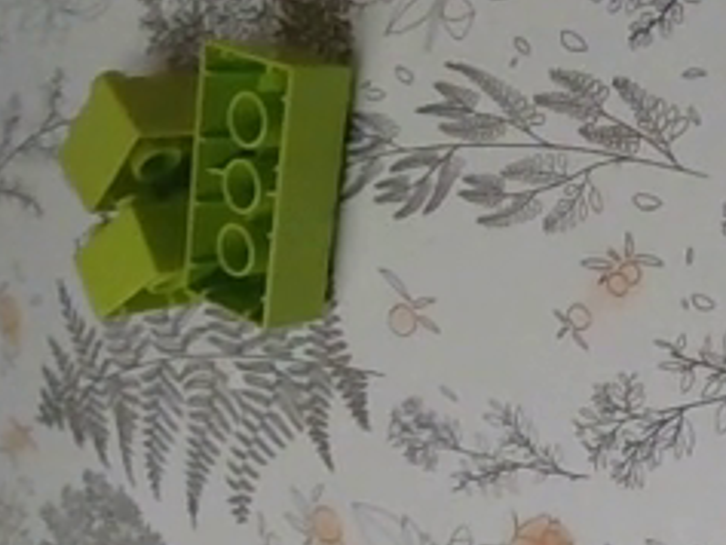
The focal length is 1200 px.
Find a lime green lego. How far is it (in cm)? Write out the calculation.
Position in the image: (206, 172)
Edge pixels: (193, 302), (212, 46)
Span in the image = √((212 - 193)² + (302 - 46)²) = 257 px
Real span ≈ 6.3 cm
Distance from the camera = focal length · real span / span in the image = 1200 · 6.3 / 257 = 29.4 cm
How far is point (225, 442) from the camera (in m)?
0.344
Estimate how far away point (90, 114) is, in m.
0.300
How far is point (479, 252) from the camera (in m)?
0.274
